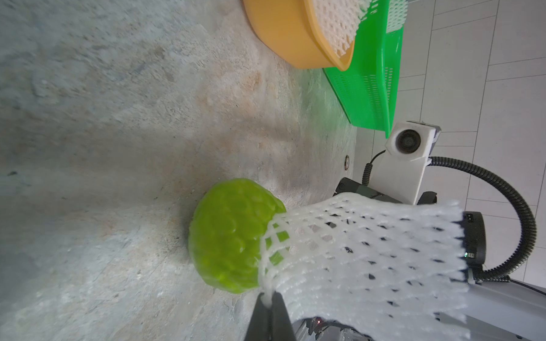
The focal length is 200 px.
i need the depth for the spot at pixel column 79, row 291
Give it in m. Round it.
0.10 m.

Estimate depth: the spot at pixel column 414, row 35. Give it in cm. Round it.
63 cm.

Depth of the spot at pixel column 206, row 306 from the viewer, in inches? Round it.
7 in.

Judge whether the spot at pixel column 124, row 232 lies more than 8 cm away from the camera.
Yes.

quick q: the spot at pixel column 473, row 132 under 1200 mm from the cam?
Yes.

